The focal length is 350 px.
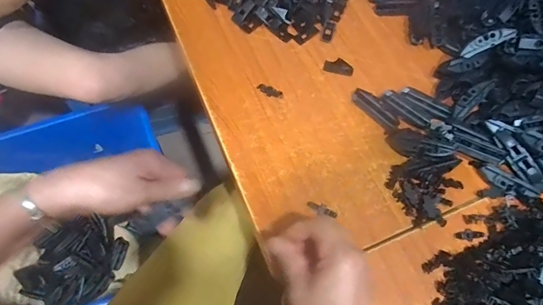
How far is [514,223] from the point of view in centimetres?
41.3

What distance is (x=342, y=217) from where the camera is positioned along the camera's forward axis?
0.417m

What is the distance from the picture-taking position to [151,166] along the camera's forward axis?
0.353m

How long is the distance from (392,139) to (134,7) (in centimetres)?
88.2

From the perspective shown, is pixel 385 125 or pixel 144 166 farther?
pixel 385 125

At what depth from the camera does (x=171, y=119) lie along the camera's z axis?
1.073 metres

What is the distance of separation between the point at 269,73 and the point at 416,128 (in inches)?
8.37

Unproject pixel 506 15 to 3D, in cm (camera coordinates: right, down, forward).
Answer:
(31.6, -18.5, 47.7)

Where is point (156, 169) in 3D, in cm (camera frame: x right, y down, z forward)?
(-11.6, 1.7, 35.8)

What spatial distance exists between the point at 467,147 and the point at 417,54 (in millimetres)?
175

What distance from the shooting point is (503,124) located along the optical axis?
447mm

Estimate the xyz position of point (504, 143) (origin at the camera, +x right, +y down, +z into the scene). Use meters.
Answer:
(0.288, -0.012, 0.438)

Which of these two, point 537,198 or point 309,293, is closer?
point 309,293

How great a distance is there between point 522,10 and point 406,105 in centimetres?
20.4

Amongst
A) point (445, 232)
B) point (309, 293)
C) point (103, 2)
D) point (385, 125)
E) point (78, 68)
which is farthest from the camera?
point (103, 2)

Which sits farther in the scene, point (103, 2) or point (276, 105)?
point (103, 2)

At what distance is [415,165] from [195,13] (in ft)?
1.278

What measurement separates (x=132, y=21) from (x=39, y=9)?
0.749ft

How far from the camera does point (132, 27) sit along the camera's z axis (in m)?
1.039

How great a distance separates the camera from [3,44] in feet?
1.985

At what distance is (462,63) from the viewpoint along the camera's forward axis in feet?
1.581

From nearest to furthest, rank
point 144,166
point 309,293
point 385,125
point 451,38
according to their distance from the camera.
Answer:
point 309,293 < point 144,166 < point 385,125 < point 451,38

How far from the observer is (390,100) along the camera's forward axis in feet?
1.588
